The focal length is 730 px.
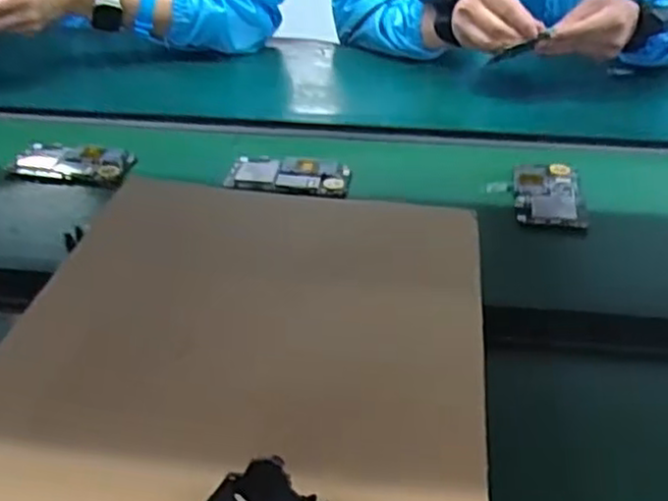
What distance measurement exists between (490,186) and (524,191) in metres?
0.033

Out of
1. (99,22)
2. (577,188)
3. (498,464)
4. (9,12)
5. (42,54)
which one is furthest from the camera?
(42,54)

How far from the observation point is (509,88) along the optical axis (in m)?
1.038

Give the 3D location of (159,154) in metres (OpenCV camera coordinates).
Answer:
(-0.183, -0.100, 0.765)

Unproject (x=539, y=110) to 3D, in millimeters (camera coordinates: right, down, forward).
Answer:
(292, -199, 1031)

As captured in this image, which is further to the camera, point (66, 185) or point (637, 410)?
point (66, 185)

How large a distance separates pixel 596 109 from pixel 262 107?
1.541 ft

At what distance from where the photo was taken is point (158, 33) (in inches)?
38.61

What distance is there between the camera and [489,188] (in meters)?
0.714

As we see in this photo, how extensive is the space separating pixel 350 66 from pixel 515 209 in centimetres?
46.0

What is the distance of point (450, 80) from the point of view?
1043 mm

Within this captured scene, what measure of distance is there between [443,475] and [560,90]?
2.587 feet

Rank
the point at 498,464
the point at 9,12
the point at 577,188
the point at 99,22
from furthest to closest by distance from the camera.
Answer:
the point at 99,22 → the point at 9,12 → the point at 577,188 → the point at 498,464

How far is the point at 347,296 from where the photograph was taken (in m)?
0.519

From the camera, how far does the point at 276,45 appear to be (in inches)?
42.58

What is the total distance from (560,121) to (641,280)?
0.464 meters

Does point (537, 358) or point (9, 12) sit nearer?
point (537, 358)

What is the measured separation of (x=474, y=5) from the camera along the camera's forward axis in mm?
877

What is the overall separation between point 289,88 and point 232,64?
9.3 cm

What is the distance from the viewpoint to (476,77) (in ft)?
3.421

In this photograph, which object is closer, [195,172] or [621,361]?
[621,361]

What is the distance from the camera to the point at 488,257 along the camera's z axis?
0.611m

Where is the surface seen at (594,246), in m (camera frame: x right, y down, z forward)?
(0.234, -0.004, 0.651)
